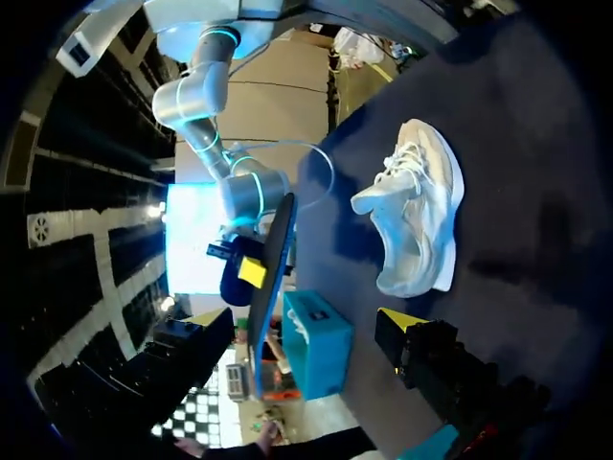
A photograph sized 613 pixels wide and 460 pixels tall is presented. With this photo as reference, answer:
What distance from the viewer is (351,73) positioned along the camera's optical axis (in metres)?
1.722

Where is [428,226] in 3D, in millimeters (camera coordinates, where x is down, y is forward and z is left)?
(-10, 229, -161)

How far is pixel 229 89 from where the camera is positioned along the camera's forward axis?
71.63 inches

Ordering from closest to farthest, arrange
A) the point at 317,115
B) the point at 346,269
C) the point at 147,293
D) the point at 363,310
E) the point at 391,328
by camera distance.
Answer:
the point at 391,328 → the point at 363,310 → the point at 346,269 → the point at 317,115 → the point at 147,293

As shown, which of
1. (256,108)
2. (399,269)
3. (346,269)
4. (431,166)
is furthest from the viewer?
(256,108)

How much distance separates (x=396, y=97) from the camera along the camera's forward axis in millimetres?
345

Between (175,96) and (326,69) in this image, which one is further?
(326,69)

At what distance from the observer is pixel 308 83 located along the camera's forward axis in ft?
6.829

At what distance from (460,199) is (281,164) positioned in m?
2.143

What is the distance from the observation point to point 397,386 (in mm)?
329

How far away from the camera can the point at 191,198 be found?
159.1cm

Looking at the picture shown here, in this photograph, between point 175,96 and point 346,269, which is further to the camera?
point 346,269

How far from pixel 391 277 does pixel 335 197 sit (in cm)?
44.7

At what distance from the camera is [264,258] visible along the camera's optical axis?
0.218 metres

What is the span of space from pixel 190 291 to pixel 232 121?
6.082ft

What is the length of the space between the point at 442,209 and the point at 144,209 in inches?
243.42

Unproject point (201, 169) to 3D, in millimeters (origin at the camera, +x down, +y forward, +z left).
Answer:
(-679, 1839, 1074)

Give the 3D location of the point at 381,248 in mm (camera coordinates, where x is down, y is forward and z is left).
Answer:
(33, 445, -177)

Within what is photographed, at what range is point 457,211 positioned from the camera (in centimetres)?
25.0

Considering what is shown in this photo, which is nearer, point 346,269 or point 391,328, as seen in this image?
point 391,328

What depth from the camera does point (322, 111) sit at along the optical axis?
220.8 centimetres

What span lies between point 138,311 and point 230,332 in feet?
20.330

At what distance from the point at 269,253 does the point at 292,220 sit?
0.165 ft
